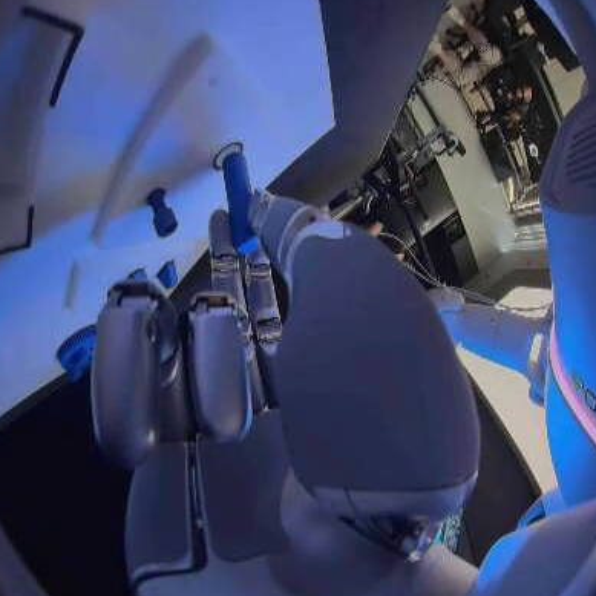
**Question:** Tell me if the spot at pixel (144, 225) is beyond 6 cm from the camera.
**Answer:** yes

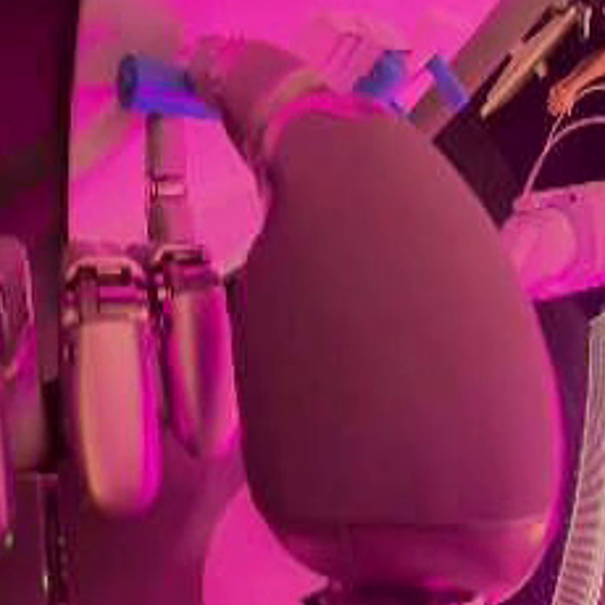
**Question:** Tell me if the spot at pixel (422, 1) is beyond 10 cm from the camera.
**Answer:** yes

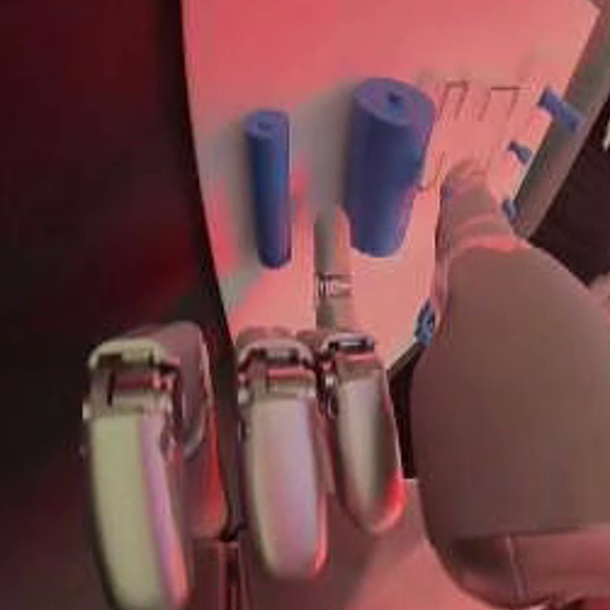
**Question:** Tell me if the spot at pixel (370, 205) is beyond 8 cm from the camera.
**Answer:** yes

